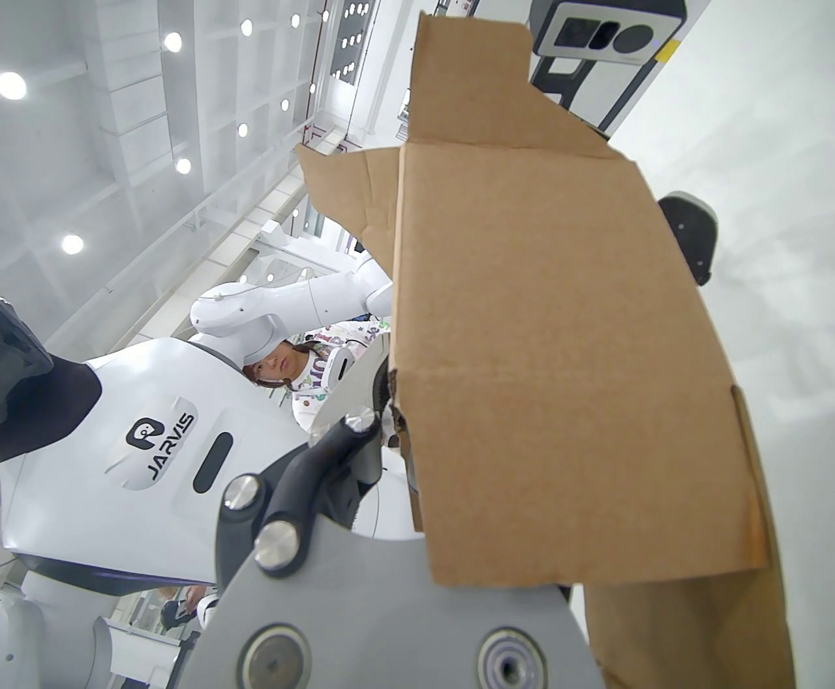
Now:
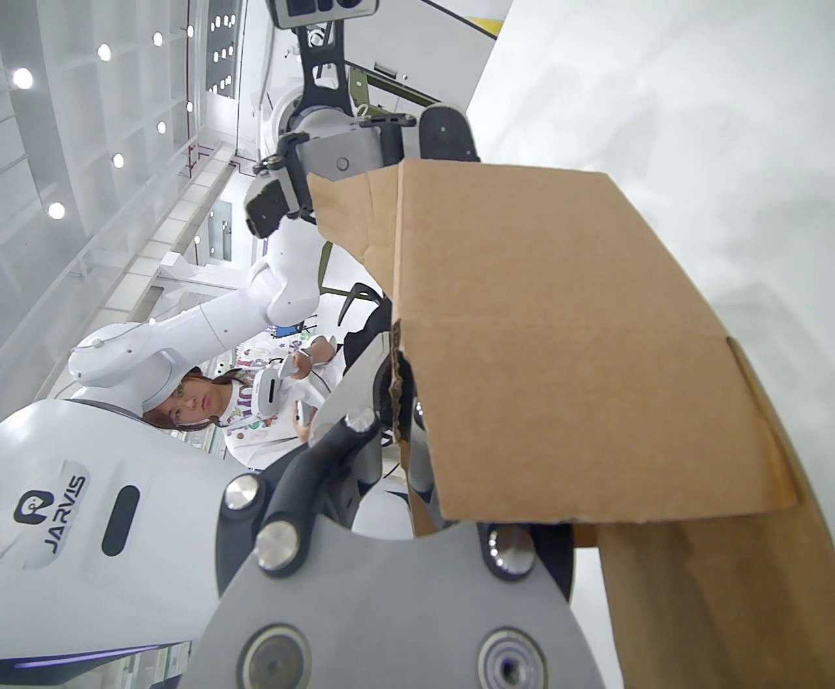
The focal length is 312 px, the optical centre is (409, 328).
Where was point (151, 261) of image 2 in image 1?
[253, 225]
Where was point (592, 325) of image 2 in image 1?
moved
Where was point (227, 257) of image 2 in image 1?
[317, 233]
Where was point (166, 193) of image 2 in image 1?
[277, 166]
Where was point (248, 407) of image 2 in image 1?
[318, 379]
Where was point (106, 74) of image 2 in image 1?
[245, 48]
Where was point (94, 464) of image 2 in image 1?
[203, 406]
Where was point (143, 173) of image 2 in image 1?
[262, 145]
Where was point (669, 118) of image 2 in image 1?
out of view
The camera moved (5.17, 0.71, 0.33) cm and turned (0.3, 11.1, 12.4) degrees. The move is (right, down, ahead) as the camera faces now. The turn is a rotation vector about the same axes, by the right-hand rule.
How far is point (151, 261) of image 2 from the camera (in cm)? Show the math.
Same point in image 1: (253, 225)
Lens distortion: too large to triangulate
Depth ≈ 500.2 cm
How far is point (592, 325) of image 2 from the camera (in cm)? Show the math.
Same point in image 1: it moved, so can't triangulate
Depth ≈ 6.9 cm
